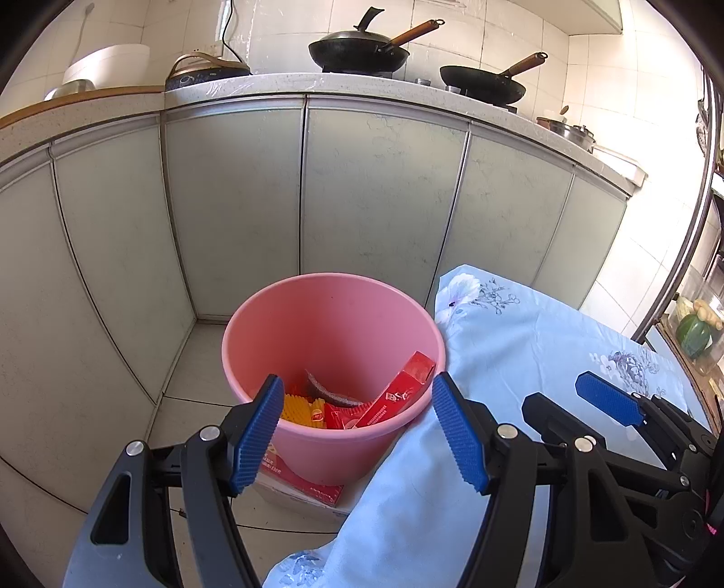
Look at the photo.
[INFO] the spot at (312, 80) camera range: 449 mm
[INFO] the spot at (259, 266) camera range: 753 mm
[INFO] the spot at (476, 513) camera range: 154 mm
[INFO] the spot at (374, 116) camera range: 526 mm
[INFO] the spot at (289, 206) camera range: 652 mm
[INFO] the spot at (168, 368) camera range: 654 mm
[INFO] estimated depth of the spot at (564, 440): 88 mm
[INFO] true distance the spot at (289, 206) to the spot at (564, 440): 696 mm
